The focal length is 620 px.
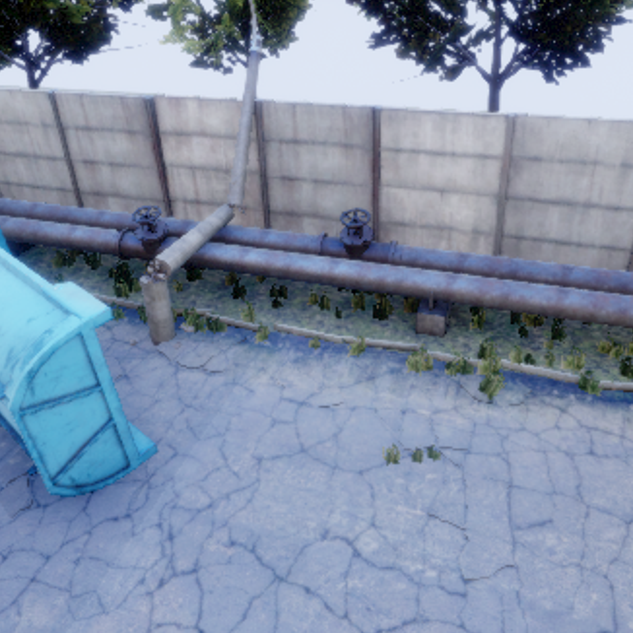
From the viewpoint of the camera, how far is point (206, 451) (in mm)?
10256

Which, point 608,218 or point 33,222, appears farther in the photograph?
point 33,222

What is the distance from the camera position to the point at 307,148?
571 inches

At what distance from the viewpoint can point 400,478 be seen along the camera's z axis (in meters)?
9.61

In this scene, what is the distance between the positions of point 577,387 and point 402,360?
3.13m

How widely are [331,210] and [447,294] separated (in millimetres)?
4511

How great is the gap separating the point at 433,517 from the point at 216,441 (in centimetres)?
363

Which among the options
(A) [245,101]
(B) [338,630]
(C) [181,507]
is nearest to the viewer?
(B) [338,630]

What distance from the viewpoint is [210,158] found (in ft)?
50.9

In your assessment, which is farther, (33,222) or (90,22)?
(90,22)

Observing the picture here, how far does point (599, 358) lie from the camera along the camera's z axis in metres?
11.7

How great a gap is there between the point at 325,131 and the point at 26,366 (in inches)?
341

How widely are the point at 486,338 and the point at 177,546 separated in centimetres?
632

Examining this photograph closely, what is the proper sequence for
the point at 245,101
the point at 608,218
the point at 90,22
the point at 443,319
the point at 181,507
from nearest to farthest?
1. the point at 181,507
2. the point at 443,319
3. the point at 608,218
4. the point at 245,101
5. the point at 90,22

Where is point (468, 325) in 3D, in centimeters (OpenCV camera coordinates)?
(316, 11, 1281)

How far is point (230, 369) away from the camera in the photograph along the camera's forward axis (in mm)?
11941

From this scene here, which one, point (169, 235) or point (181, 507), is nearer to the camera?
point (181, 507)

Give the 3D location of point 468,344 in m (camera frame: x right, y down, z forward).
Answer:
(3.01, 0.48, 12.27)

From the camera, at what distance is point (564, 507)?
29.7 feet

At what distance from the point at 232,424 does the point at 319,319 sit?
3.38 metres

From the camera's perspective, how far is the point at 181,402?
11.2 m

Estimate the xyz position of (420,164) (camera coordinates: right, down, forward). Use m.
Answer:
(2.38, -3.52, 13.76)

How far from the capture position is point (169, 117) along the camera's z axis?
15.2 meters
